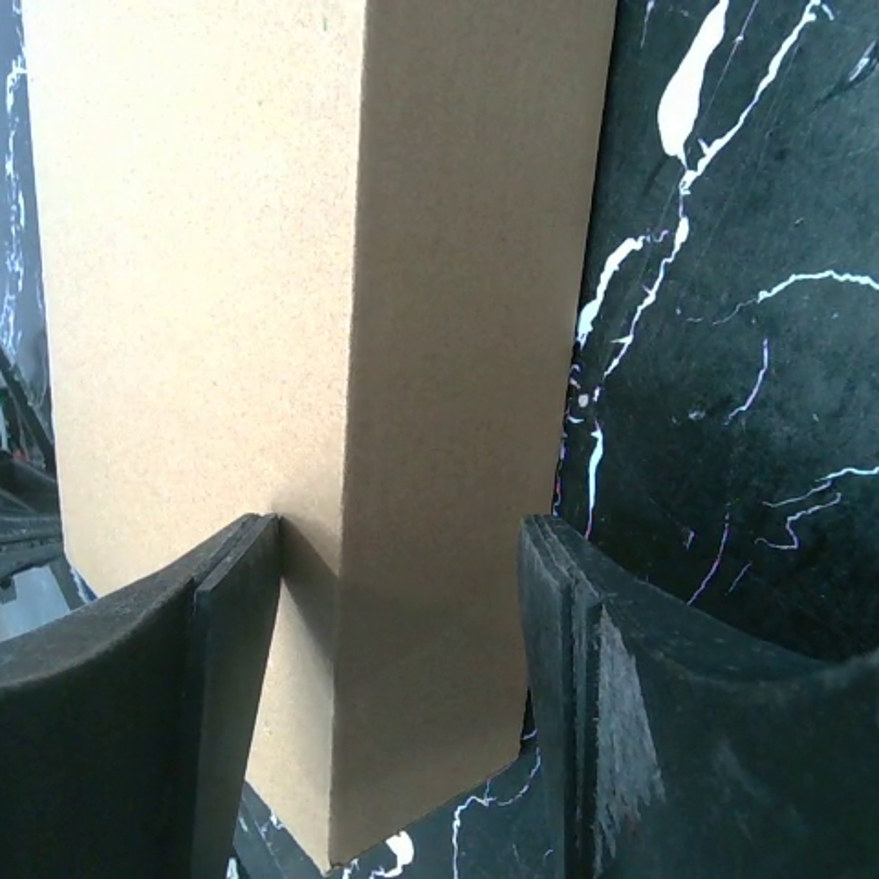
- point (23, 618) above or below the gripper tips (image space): below
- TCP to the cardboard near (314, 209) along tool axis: 1.1 inches
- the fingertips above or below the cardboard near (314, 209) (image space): below
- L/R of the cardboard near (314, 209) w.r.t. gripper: left
